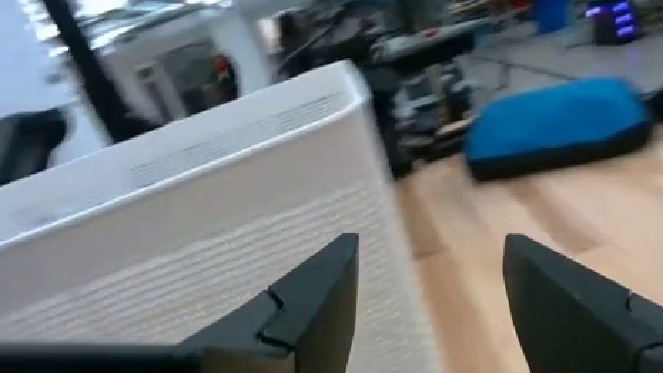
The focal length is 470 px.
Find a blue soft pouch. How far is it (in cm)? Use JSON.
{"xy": [559, 125], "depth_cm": 60.3}
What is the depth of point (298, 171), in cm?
16.8
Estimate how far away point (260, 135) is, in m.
0.435
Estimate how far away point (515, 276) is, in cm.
9.7
